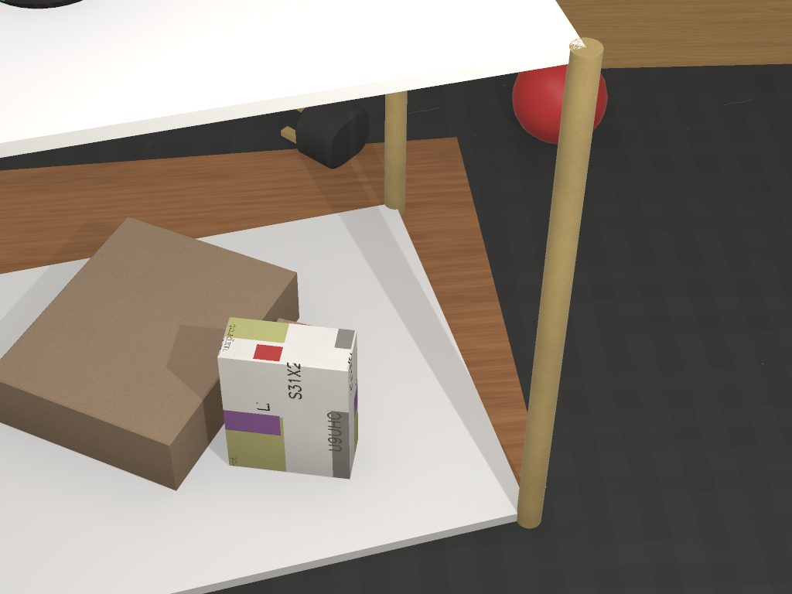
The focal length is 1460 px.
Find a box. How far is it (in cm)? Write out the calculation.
Position in the image: (290, 397)
Edge pixels: (221, 390), (357, 405)
Size in pixels = √((357 - 221)² + (405 - 390)²) = 137 px
Physical size ≈ 6.7 cm
Distance = focal length × physical size / size in pixels = 1460 × 6.7 / 137 = 71.4 cm
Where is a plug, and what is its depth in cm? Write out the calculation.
Position in the image: (330, 132)
Edge pixels: (301, 113), (363, 147)
Size in pixels = √((363 - 301)² + (147 - 113)²) = 71 px
Physical size ≈ 4.7 cm
Distance = focal length × physical size / size in pixels = 1460 × 4.7 / 71 = 96.6 cm
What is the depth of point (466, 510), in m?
0.729
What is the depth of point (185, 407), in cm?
72.6
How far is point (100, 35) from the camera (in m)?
0.536
